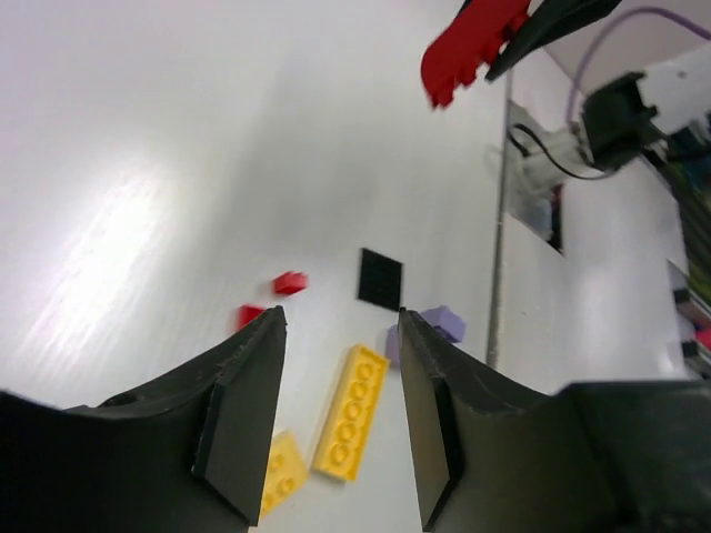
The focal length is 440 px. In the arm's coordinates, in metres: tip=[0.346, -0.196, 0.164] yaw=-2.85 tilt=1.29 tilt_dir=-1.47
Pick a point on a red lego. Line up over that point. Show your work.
Red lego: pixel (292, 282)
Spot straight below the gripper: (207, 372)
Offset right in the image ≈ 0.046 m
Offset up in the image ≈ 0.063 m
Image right, in the arm's axes = (cos(yaw), sin(yaw)) = (cos(-2.85), sin(-2.85)) = (-0.958, -0.287)
Image up, in the arm's axes = (-sin(yaw), cos(yaw)) = (0.287, -0.958)
Move = offset right × image right + offset up × image up = 0.046 × (-0.958, -0.287) + 0.063 × (0.287, -0.958) = (-0.026, -0.074) m
Target = tip + move = (0.346, -0.196) + (-0.026, -0.074) = (0.320, -0.270) m
Distance to move = √((-0.026)² + (-0.074)²) = 0.078 m
Lined up before the move (within 0.02 m)? 0.078 ≥ 0.02, so no
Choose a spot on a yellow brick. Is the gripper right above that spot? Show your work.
Yellow brick: pixel (341, 444)
Spot straight below the gripper: (207, 372)
Offset right in the image ≈ 0.096 m
Offset up in the image ≈ -0.045 m
Image right, in the arm's axes = (cos(yaw), sin(yaw)) = (cos(-2.85), sin(-2.85)) = (-0.958, -0.287)
Image up, in the arm's axes = (-sin(yaw), cos(yaw)) = (0.287, -0.958)
Move = offset right × image right + offset up × image up = 0.096 × (-0.958, -0.287) + (-0.045) × (0.287, -0.958) = (-0.105, 0.016) m
Target = tip + move = (0.346, -0.196) + (-0.105, 0.016) = (0.241, -0.180) m
Distance to move = √((-0.105)² + 0.016²) = 0.106 m
Lined up (within 0.02 m)? 0.106 ≥ 0.02, so no
